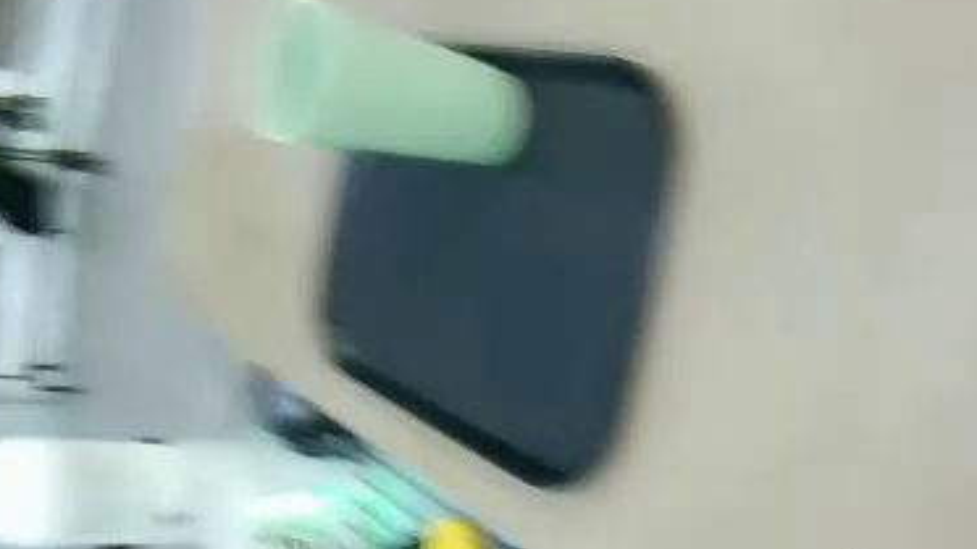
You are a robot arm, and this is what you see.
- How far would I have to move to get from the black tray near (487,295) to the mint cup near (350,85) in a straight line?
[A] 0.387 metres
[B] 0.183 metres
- B
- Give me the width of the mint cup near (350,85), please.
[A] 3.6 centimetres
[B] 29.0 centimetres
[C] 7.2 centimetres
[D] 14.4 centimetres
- C
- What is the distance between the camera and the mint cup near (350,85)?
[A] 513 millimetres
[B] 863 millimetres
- A
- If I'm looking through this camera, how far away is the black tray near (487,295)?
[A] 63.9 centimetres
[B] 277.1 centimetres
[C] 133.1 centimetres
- A
